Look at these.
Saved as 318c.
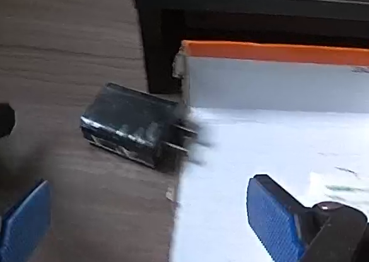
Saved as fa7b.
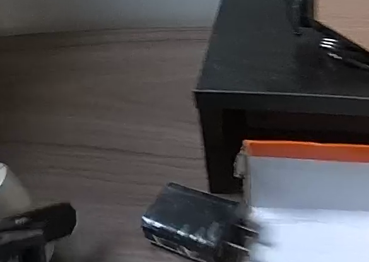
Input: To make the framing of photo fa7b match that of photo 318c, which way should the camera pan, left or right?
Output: right
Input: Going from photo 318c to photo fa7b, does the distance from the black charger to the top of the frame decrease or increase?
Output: increase
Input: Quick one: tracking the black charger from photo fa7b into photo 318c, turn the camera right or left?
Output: left
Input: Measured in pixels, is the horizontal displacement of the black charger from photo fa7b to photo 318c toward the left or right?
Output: left
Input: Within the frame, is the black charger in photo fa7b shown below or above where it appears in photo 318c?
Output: below
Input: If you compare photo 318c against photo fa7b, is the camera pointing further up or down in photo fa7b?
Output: up
